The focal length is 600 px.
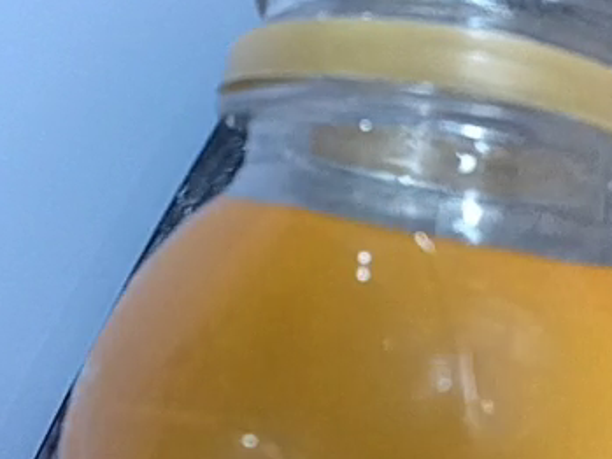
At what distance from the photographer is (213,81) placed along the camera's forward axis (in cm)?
70.4

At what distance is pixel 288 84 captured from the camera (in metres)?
0.06

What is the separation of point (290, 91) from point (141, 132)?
0.62 meters

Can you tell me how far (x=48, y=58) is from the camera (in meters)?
0.55

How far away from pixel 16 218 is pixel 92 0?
240mm

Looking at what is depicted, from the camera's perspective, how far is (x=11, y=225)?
555 mm

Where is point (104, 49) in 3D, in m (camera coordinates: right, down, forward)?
(-0.214, -0.192, 0.597)

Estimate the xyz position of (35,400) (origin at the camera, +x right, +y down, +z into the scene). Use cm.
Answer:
(-29.6, 18.7, 59.7)

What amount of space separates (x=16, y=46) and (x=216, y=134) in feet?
0.82

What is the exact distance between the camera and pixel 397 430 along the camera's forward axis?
0.154 feet

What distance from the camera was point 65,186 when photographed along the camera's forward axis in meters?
0.59

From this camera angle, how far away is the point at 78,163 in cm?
59.9

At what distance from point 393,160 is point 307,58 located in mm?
13

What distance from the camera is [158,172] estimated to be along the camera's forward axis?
26.39 inches

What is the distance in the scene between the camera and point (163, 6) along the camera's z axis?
0.64m

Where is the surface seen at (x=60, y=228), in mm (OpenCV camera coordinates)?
(-257, -2, 595)
